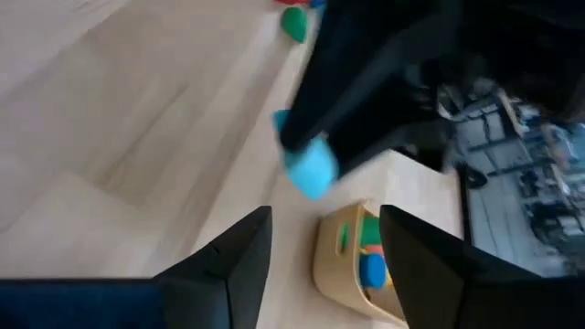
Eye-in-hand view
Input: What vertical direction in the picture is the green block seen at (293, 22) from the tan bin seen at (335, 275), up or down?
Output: Up.
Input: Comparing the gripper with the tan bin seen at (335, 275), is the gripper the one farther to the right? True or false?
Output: False.
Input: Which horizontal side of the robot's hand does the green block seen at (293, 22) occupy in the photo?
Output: Left.
